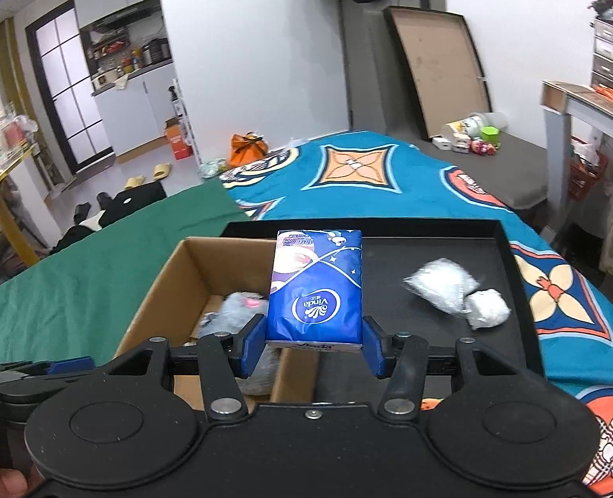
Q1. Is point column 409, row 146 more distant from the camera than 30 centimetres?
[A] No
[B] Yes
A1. B

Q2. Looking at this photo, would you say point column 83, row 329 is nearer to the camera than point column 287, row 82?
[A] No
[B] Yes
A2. B

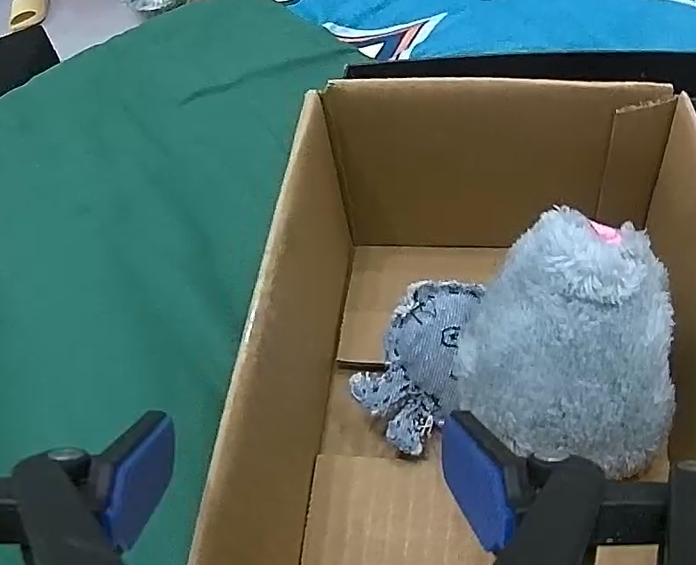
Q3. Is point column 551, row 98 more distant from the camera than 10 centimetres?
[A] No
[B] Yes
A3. B

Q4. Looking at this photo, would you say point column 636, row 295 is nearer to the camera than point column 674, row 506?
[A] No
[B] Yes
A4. A

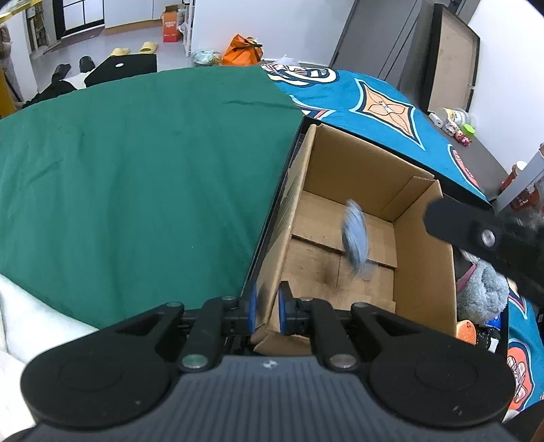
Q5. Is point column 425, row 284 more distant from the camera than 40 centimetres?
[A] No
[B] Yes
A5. A

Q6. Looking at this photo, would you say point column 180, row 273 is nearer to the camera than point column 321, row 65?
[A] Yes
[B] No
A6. A

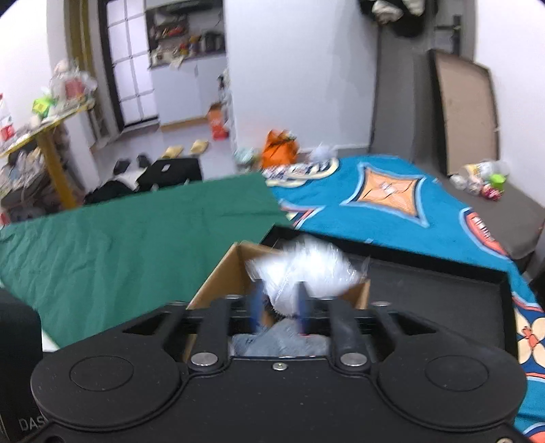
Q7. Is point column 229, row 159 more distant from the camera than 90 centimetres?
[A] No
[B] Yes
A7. B

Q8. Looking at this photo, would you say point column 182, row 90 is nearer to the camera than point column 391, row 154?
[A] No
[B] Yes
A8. A

